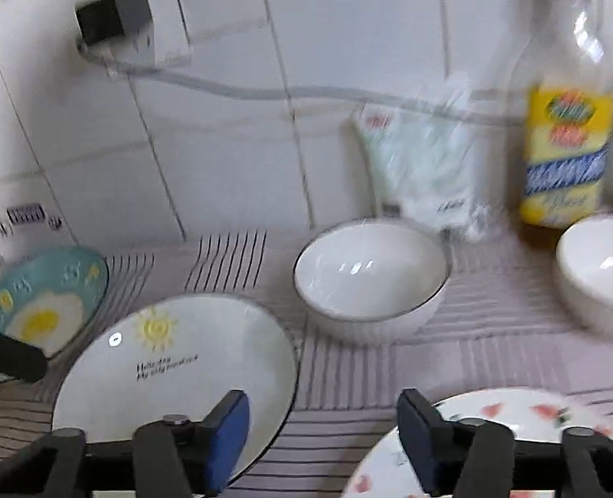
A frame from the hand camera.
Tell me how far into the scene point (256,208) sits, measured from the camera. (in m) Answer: ~0.539 m
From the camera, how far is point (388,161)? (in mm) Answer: ~439 mm
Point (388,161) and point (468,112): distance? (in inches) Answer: ~3.4 in
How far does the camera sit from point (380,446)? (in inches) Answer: ~10.9 in
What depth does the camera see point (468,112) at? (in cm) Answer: ~41.7 cm
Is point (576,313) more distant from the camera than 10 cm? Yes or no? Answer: yes
